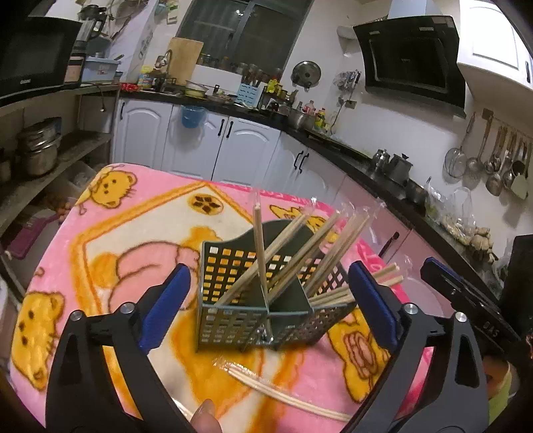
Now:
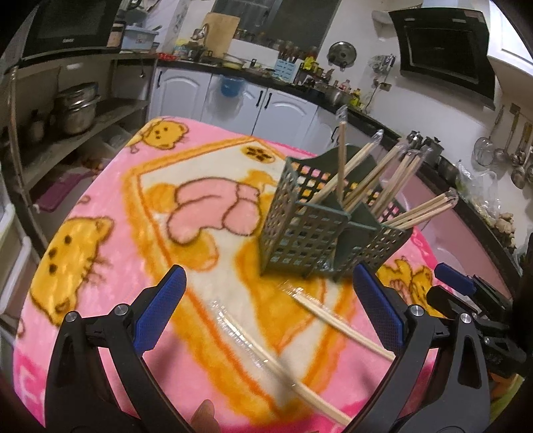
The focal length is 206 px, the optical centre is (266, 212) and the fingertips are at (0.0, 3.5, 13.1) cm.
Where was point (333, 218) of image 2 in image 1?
[251, 313]
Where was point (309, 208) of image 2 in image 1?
[220, 309]
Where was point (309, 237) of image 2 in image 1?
[231, 326]
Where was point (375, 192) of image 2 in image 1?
[315, 259]
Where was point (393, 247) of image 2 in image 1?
[336, 317]
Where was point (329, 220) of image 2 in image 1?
[247, 314]
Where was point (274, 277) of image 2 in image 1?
[209, 353]
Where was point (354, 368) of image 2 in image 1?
[295, 431]
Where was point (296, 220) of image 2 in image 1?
[211, 317]
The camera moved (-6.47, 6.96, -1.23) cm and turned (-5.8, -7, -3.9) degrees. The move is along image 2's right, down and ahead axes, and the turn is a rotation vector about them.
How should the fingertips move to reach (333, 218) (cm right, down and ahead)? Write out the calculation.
In image 1: (251, 313)
Lens distortion: too large to triangulate
Depth ≈ 19.7 cm
Right of the camera ≈ 6.7 cm
Down from the camera ≈ 0.7 cm
Offset = (right, down, depth) - fingertips = (6.7, 0.7, 19.7) - (0.0, 3.5, 13.1) = (6.7, -2.8, 6.6) cm
Between the fingers? no
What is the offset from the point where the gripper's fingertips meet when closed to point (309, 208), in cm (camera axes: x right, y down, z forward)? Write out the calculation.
In image 1: (220, 309)
Lens distortion: too large to triangulate
Depth ≈ 18.6 cm
Right of the camera = (x - centre x) * depth / focal length = (309 - 266) * 18.6 / 206 = 3.9 cm
Down from the camera = (y - centre y) * depth / focal length = (208 - 212) * 18.6 / 206 = -0.4 cm
Offset = (right, down, depth) - fingertips = (3.9, -0.4, 18.6) - (0.0, 3.5, 13.1) = (3.9, -3.9, 5.5) cm
Between the fingers? no
